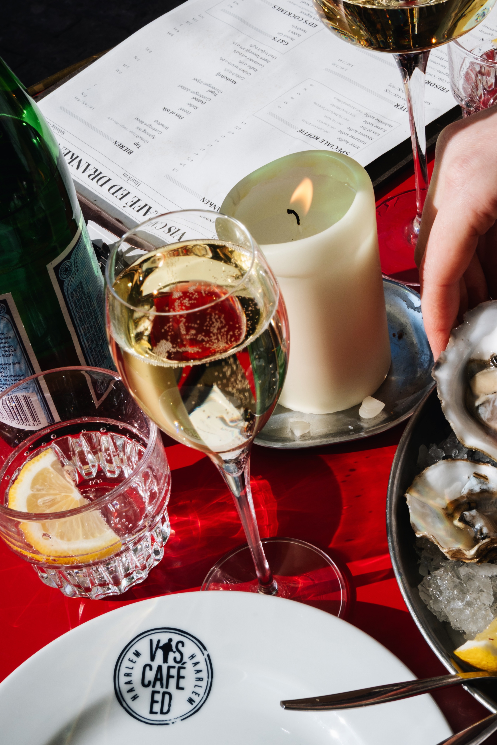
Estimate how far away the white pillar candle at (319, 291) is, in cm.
63.0
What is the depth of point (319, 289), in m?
0.594
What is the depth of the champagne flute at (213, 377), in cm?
50.4
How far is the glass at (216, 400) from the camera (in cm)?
50.4
